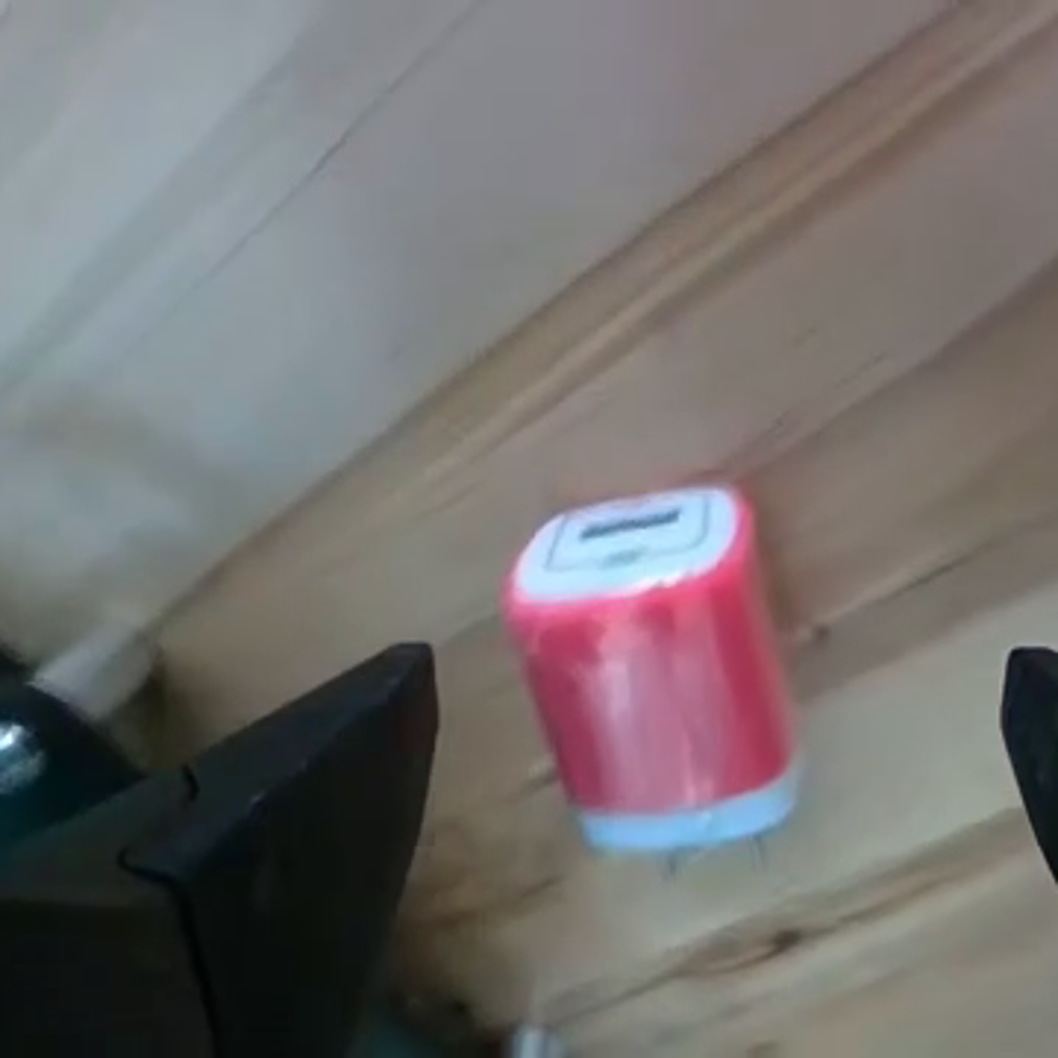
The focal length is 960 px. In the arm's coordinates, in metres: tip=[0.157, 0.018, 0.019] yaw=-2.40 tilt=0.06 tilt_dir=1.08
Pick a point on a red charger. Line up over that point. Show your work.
Red charger: pixel (639, 621)
Spot straight below the gripper: (716, 703)
Error right in the image ≈ -0.008 m
Error up in the image ≈ 0.012 m
Image right, in the arm's axes = (cos(yaw), sin(yaw)) = (cos(-2.40), sin(-2.40)) = (-0.737, -0.675)
Image up, in the arm's axes = (-sin(yaw), cos(yaw)) = (0.675, -0.737)
Move = error right × image right + error up × image up = -0.008 × (-0.737, -0.675) + 0.012 × (0.675, -0.737) = (0.014, -0.003) m
Target = tip + move = (0.157, 0.018) + (0.014, -0.003) = (0.171, 0.015) m
Length of the move = √(0.014² + (-0.003)²) = 0.014 m
Lined up before moving (within 0.02 m)? 0.014 < 0.02, so yes
